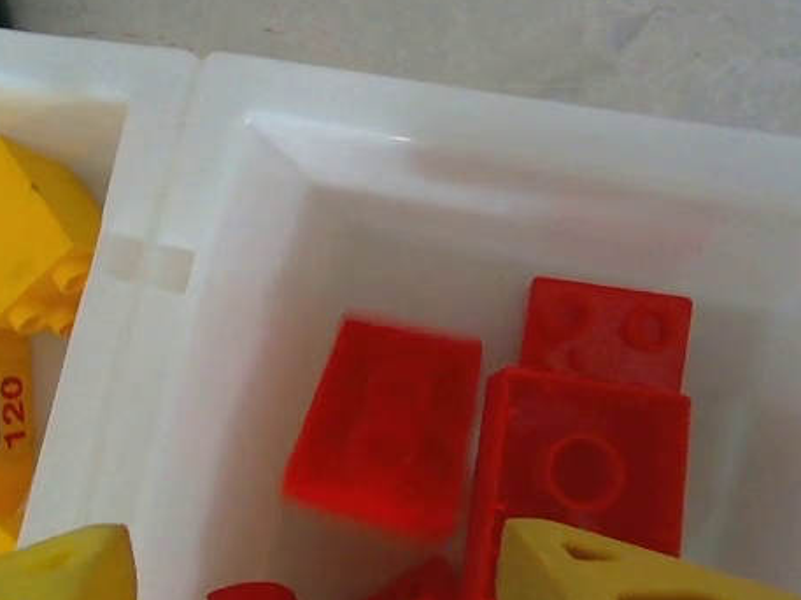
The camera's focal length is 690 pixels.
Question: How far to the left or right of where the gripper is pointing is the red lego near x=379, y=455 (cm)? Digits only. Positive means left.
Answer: -1.4

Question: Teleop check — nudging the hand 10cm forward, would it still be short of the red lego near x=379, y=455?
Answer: No

